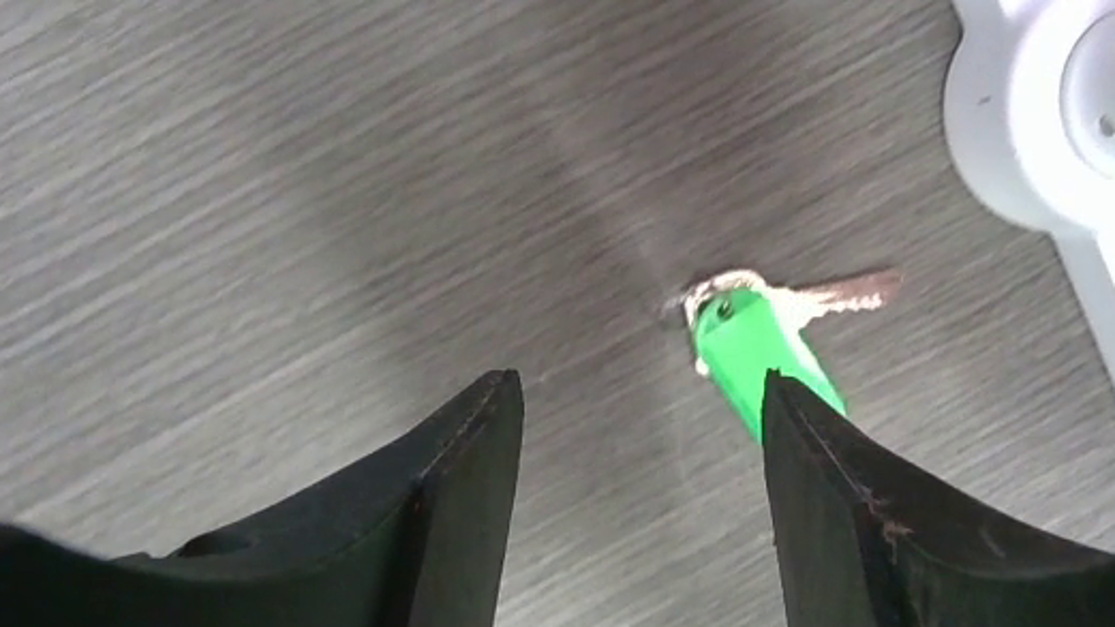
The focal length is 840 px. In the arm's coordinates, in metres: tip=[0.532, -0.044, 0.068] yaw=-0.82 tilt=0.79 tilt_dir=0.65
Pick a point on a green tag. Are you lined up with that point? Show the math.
Green tag: at (741, 337)
Spot straight below the gripper: (622, 349)
Gap right in the image ≈ 0.027 m
Gap up in the image ≈ 0.003 m
Image right, in the arm's axes = (cos(yaw), sin(yaw)) = (cos(-0.82), sin(-0.82)) = (0.682, -0.731)
Image up, in the arm's axes = (-sin(yaw), cos(yaw)) = (0.731, 0.682)
Move = gap right * image right + gap up * image up = 0.027 * (0.682, -0.731) + 0.003 * (0.731, 0.682) = (0.021, -0.018) m
New position = tip + move = (0.532, -0.044) + (0.021, -0.018) = (0.553, -0.062) m
Length of the move = sqrt(0.021^2 + (-0.018)^2) = 0.028 m
Lined up (within 0.02 m)? 0.028 >= 0.02, so no
